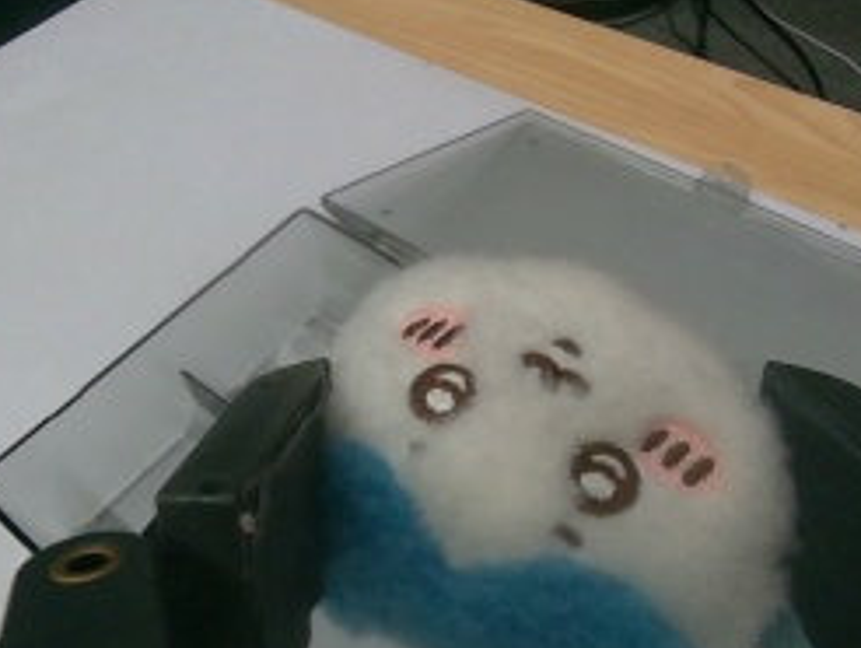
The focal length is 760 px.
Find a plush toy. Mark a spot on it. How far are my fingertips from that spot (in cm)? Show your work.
Where the fingertips would meet: pixel (528, 422), depth ≈ 11.2 cm
Plush toy: pixel (558, 481), depth ≈ 7.1 cm
Forward = object depth - fingertip depth = 7.1 - 11.2 = -4.1 cm
Right of the fingertips ≈ 0.0 cm
Down from the fingertips ≈ 0.3 cm
Total distance = sqrt(forward^2 + right^2 + down^2) = sqrt((-4.1)^2 + 0.0^2 + 0.3^2) = 4.1 cm
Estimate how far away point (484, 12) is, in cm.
41.9
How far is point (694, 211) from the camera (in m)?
0.292
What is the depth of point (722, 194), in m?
0.291
